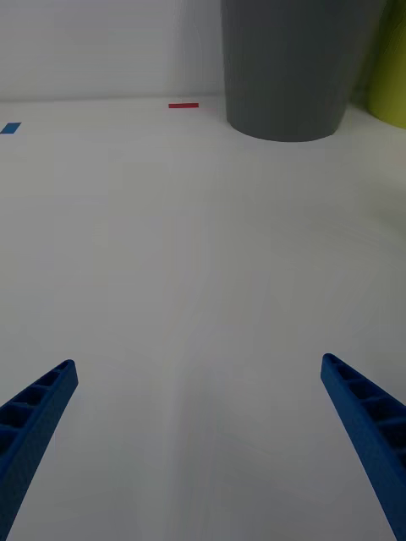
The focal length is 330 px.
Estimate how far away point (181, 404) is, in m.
0.181
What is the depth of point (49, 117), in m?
0.473
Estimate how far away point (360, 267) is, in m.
0.255
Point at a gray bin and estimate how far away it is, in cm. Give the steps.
Location: (292, 68)
Edges: (224, 71), (360, 71)
Apparent span = 360 − 224 = 136 px
True span ≈ 15.7 cm
Distance from the camera = focal length × true span ÷ apparent span = 330 × 15.7 ÷ 136 = 38.1 cm
